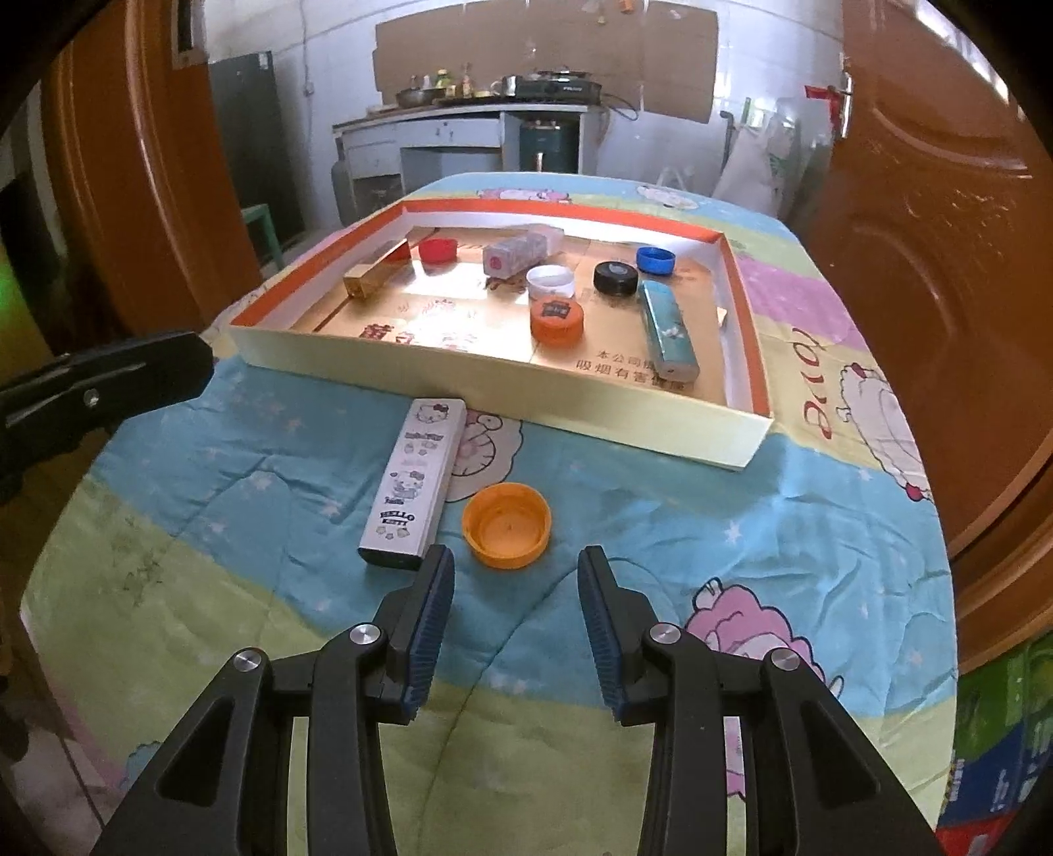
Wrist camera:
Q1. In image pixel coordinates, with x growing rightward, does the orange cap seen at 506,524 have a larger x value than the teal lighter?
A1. No.

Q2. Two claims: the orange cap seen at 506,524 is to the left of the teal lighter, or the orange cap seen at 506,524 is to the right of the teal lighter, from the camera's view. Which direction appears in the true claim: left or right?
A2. Left.

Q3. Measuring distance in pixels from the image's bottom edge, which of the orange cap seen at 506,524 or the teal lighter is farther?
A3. The teal lighter.

